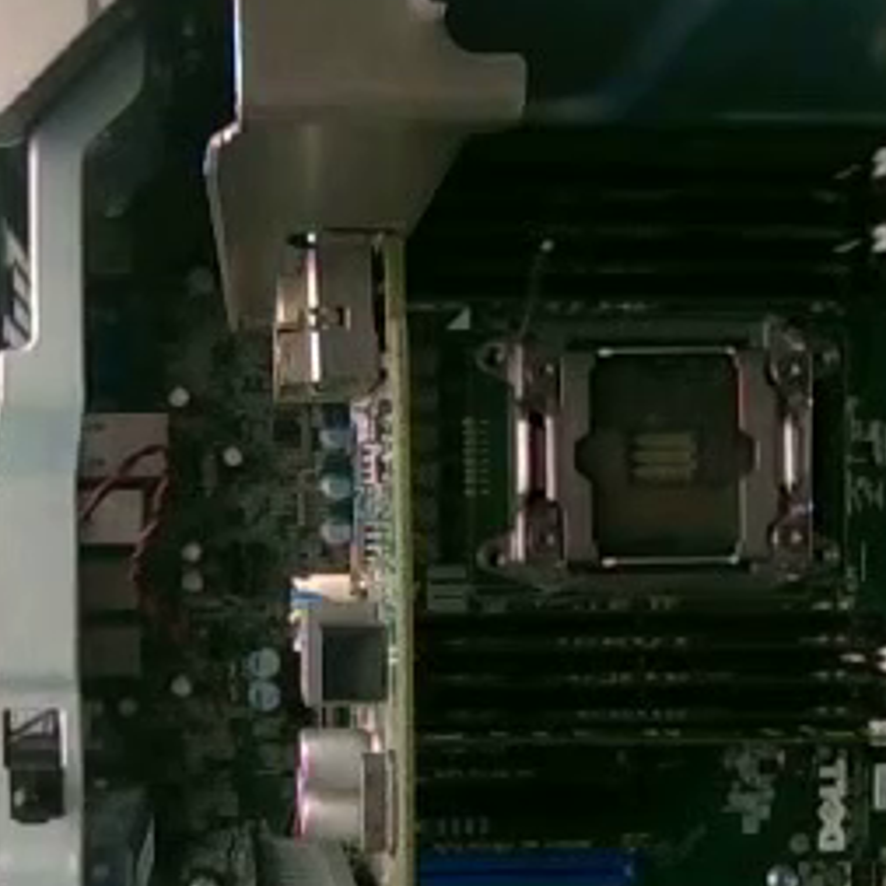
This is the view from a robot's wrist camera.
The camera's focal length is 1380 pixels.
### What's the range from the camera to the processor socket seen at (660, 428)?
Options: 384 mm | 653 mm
384 mm

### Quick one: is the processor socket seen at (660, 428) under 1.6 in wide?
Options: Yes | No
No

